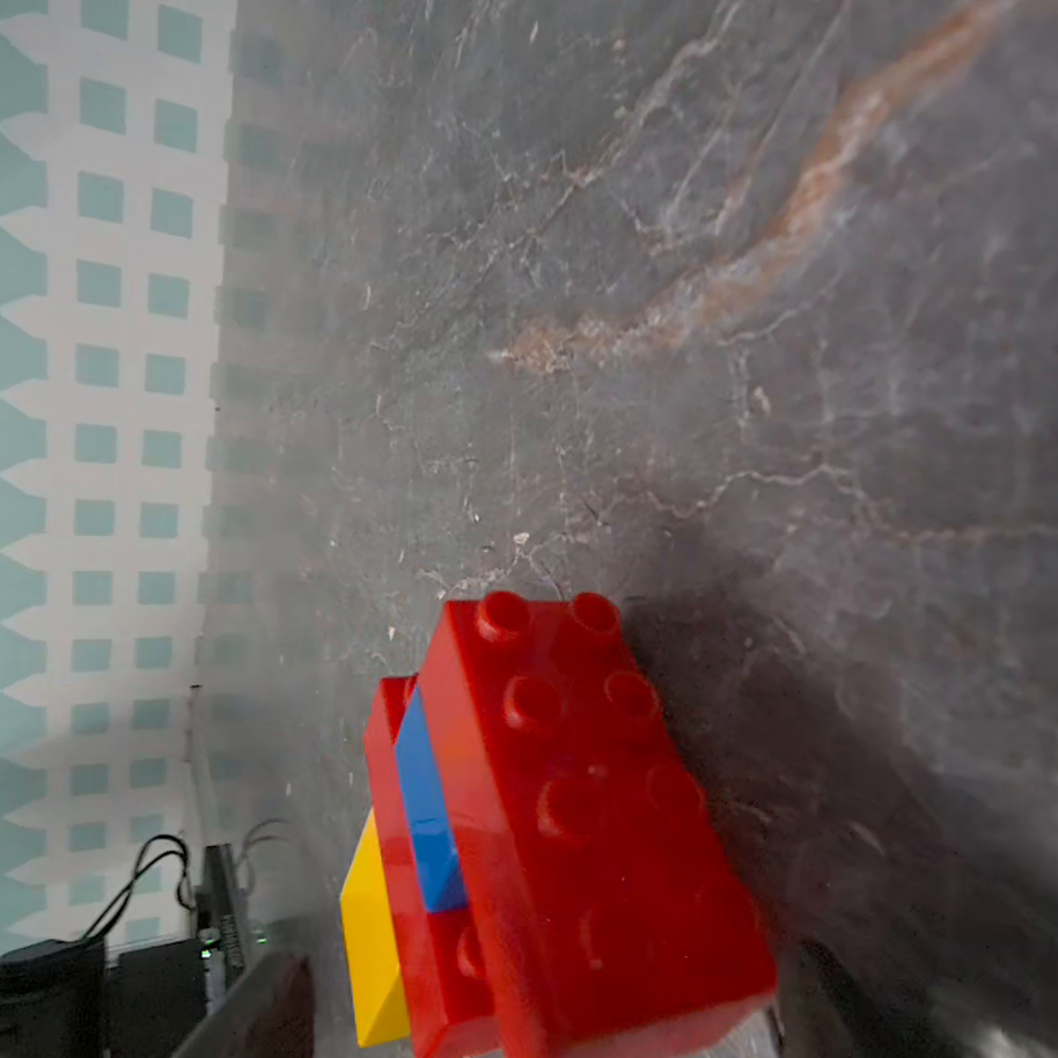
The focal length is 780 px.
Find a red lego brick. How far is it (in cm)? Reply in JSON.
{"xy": [622, 940], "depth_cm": 9.5}
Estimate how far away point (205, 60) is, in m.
0.60
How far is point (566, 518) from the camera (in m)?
0.16
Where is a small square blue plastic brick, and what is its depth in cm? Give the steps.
Location: (413, 748)
Endpoints: (404, 717), (447, 909)
Span in the image = √((447 − 404)² + (909 − 717)²) = 197 px
True span ≈ 3.1 cm
Distance from the camera = focal length × true span / span in the image = 780 × 3.1 / 197 = 12.3 cm
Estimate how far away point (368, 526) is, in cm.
26.5
